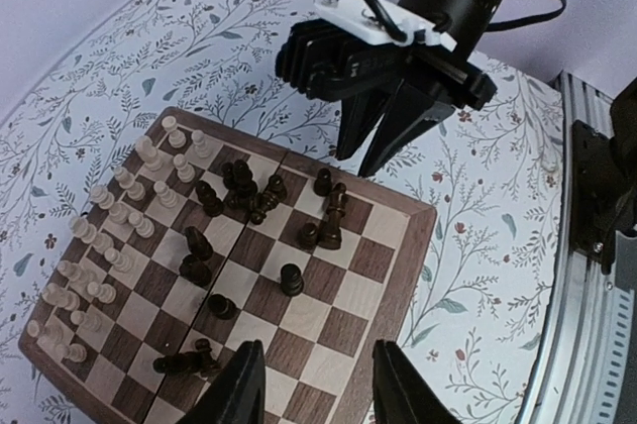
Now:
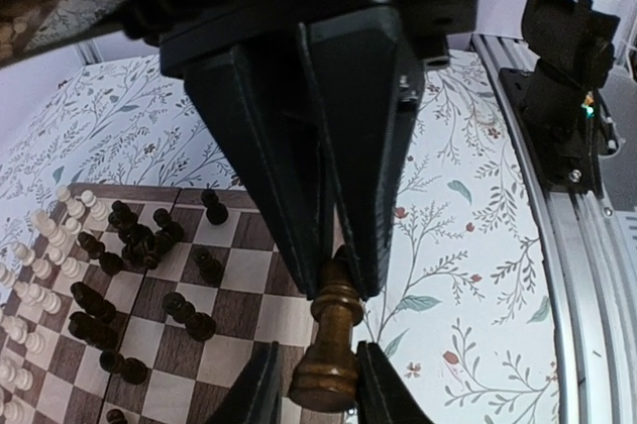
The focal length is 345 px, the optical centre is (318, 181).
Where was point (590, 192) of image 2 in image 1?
[602, 265]
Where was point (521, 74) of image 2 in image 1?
[591, 132]
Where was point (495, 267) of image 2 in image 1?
[513, 297]
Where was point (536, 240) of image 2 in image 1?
[549, 287]
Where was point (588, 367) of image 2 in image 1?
[546, 397]
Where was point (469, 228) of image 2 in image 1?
[506, 259]
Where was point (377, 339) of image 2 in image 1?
[415, 324]
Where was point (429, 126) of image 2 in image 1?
[503, 156]
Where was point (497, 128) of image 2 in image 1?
[554, 178]
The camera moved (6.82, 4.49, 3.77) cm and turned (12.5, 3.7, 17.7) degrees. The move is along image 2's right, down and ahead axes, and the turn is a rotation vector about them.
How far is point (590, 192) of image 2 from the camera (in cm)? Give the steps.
Same point in image 1: (602, 265)
Lens distortion: too large to triangulate
Depth: about 25.2 cm
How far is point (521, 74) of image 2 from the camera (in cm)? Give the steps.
Same point in image 1: (591, 132)
Lens distortion: too large to triangulate
Depth: about 37.0 cm
